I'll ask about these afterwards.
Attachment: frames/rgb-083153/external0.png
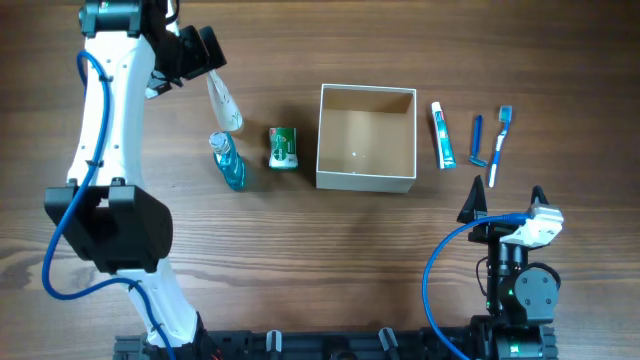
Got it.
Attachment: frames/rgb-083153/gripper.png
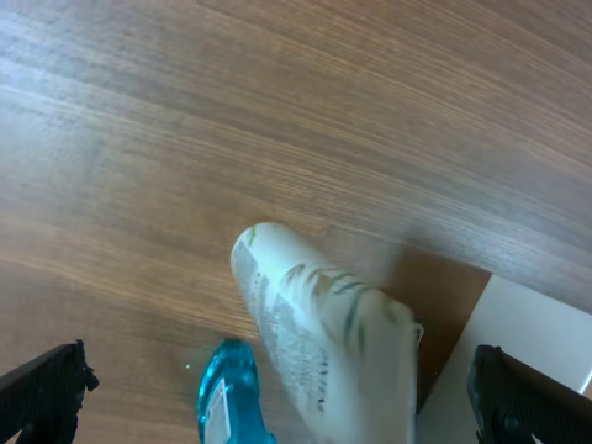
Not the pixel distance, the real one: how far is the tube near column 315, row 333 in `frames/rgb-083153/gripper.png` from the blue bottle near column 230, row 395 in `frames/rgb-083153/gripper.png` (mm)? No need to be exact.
approx 148 millimetres

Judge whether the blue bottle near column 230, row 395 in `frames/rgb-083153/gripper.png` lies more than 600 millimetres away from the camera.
no

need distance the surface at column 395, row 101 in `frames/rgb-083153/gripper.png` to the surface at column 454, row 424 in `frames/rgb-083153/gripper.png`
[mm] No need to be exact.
The distance is about 250 millimetres.

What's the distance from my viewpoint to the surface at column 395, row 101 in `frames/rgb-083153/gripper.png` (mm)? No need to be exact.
It's about 293 millimetres away.

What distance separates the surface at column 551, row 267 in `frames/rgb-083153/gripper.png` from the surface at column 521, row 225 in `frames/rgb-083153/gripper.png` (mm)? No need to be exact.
About 52 millimetres apart.

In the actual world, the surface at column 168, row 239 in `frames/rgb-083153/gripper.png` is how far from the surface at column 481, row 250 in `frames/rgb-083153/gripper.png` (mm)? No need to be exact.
Roughly 247 millimetres in a straight line.

